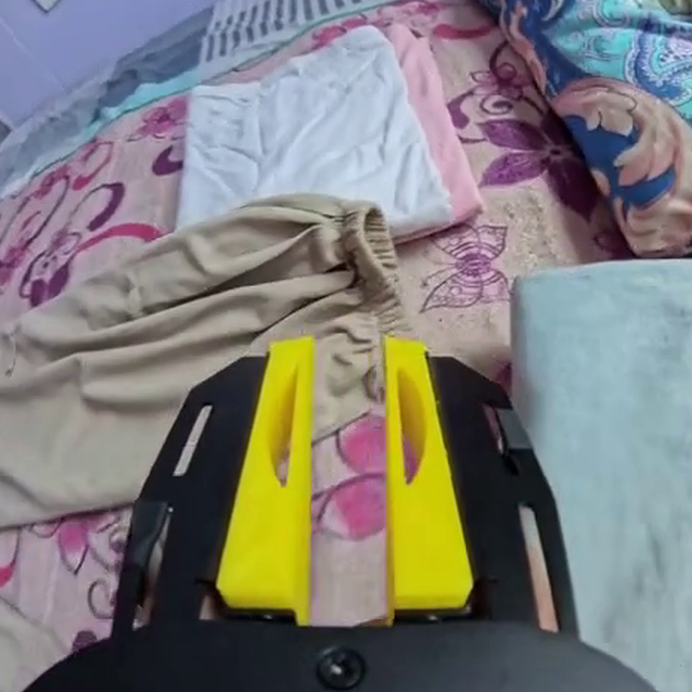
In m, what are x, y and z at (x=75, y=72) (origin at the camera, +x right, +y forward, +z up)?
(-0.934, 1.086, 0.939)

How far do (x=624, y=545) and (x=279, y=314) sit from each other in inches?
11.37

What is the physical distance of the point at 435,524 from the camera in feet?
0.226

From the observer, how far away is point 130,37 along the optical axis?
1022mm

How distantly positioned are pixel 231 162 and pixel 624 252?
0.417 m

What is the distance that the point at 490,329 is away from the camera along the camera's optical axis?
1.006 feet

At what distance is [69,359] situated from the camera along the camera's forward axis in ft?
1.323

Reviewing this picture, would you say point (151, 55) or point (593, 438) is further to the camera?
point (151, 55)

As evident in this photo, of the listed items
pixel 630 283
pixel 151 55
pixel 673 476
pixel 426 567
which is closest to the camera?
pixel 426 567

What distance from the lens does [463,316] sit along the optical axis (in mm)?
320

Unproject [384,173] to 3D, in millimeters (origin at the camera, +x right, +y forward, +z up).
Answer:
(34, 356, 154)

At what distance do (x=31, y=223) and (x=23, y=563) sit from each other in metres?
0.652

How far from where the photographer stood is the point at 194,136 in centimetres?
49.8

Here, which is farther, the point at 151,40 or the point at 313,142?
the point at 151,40

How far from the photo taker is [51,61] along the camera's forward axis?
102.7 centimetres

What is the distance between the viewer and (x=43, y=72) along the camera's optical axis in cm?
105.3

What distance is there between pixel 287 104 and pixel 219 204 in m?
0.160

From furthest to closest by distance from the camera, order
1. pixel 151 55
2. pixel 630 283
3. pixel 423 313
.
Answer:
1. pixel 151 55
2. pixel 423 313
3. pixel 630 283

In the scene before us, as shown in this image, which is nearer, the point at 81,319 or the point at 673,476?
the point at 673,476

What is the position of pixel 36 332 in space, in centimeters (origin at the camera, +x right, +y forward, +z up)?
(-39.1, 44.7, 1.7)

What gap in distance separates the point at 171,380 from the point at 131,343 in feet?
0.218

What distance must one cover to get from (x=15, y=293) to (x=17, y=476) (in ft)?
1.243

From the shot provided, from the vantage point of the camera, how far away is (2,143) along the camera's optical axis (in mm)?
1145
